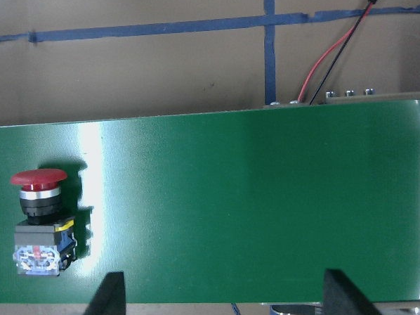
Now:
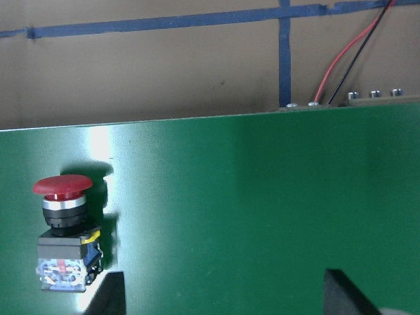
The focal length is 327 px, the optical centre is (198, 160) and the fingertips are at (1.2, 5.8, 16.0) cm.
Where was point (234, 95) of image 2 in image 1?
[224, 96]
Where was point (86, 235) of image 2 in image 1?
[60, 223]
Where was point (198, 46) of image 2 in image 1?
[190, 51]
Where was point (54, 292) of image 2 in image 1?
[30, 277]
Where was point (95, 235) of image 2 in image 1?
[68, 223]
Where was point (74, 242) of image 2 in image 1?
[48, 230]
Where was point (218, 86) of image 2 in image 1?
[209, 88]
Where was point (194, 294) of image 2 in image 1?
[182, 280]
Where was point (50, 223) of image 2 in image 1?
[27, 212]
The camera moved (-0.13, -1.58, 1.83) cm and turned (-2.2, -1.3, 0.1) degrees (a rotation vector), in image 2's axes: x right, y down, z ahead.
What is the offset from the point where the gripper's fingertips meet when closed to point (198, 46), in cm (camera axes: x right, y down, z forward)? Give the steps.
Same point in image 1: (190, 51)
Lens distortion: small
With the camera's turn undone = (190, 51) rotated by (2.2, 1.3, -0.1) degrees = (197, 37)
Parallax in y = 37 - 46 = -9 px, too small to triangulate
Estimated depth: about 29.6 cm
Right of the camera = (x - centre x) * depth / focal length = (198 - 198) * 29.6 / 327 = 0.0 cm
Down from the camera = (y - centre y) * depth / focal length = (46 - 160) * 29.6 / 327 = -10.3 cm
From the fingertips = (right, down, depth) - fingertips = (0.0, -10.3, 29.6) - (1.2, 5.8, 16.0) = (-1.2, -16.1, 13.6) cm
Would closing now pinch that exact spot? no
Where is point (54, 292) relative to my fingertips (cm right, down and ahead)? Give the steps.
Same point in image 1: (30, 277)
Lens distortion: small
With the camera's turn undone = (30, 277) rotated by (2.2, 1.3, -0.1) degrees = (42, 262)
Parallax in y = 262 - 292 = -30 px
Pixels from centre = 262 - 160 = 102 px
Depth = (focal length * move down - pixels from centre * move ahead) / parallax = (327 * (-1.58) - 102 * 1.83) / (-30) = (-516.66 - 186.66) / (-30) = -703.32 / (-30) = 23.4 cm
Right of the camera = (x - centre x) * depth / focal length = (54 - 198) * 23.4 / 327 = -10.3 cm
Down from the camera = (y - centre y) * depth / focal length = (292 - 160) * 23.4 / 327 = 9.4 cm
From the fingertips = (right, down, depth) - fingertips = (-10.3, 9.4, 23.4) - (1.2, 5.8, 16.0) = (-11.5, 3.6, 7.4) cm
Would closing now pinch that exact spot? no
